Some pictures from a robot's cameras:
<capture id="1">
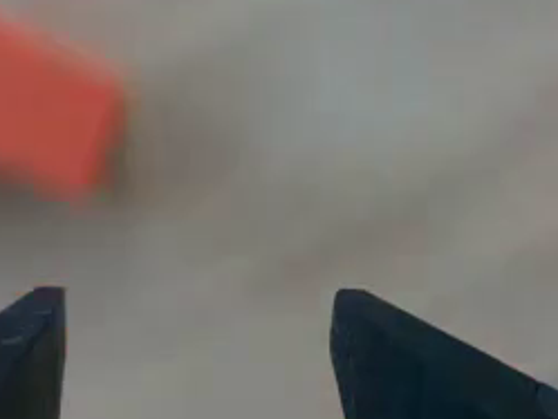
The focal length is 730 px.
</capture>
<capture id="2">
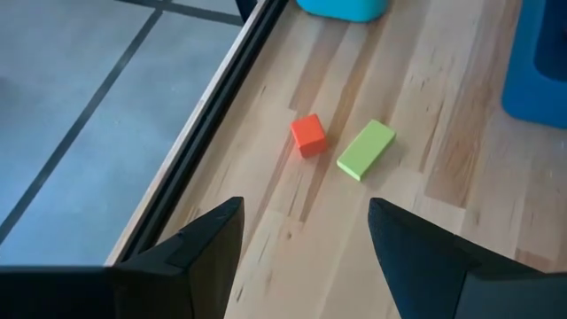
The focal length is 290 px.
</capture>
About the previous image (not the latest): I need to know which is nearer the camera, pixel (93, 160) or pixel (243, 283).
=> pixel (93, 160)
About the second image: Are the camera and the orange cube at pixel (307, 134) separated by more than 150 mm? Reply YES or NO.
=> YES
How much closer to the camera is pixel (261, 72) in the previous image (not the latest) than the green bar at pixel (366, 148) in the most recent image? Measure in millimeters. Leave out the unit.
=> 94
